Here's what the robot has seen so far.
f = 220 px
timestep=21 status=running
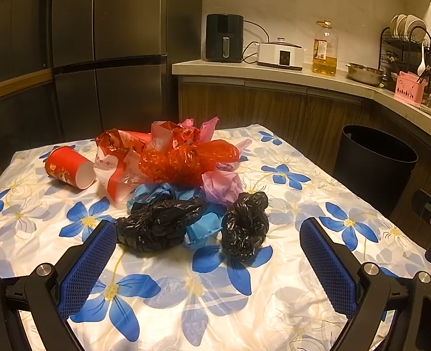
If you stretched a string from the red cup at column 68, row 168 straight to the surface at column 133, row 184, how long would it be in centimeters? About 13.5 centimeters
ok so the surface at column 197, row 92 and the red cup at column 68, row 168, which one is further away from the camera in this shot The surface at column 197, row 92
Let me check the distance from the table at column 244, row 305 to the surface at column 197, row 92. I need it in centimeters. About 97.6 centimeters
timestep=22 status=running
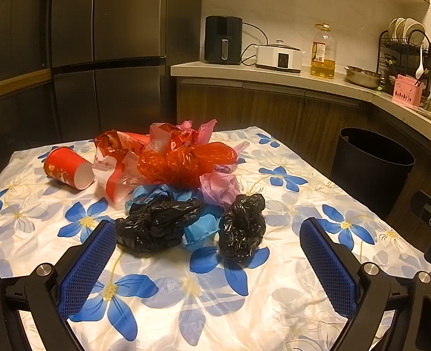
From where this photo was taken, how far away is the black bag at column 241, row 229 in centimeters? About 26.5 centimeters
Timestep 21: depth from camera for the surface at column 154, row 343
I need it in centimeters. About 15.9 centimeters
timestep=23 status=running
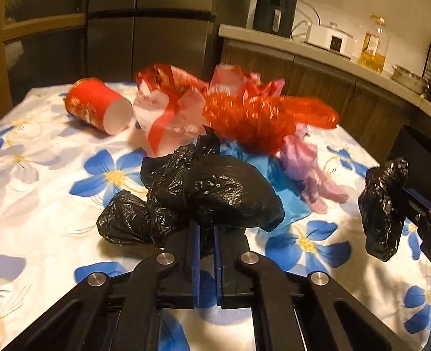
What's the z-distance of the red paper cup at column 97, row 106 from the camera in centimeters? About 24.6 centimeters
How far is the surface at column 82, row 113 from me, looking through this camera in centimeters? About 25.5 centimeters
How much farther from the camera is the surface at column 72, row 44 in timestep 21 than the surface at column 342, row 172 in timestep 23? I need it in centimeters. 53.6 centimeters
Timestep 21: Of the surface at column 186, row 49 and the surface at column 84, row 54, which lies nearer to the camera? The surface at column 84, row 54
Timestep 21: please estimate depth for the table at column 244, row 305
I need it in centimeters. About 21.0 centimeters
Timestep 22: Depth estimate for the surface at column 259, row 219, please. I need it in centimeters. About 28.0 centimeters
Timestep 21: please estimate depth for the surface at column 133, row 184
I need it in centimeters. About 30.9 centimeters
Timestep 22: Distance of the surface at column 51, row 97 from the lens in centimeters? About 105.4 centimeters
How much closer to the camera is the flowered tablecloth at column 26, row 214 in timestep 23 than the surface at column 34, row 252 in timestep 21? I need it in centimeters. 6.4 centimeters
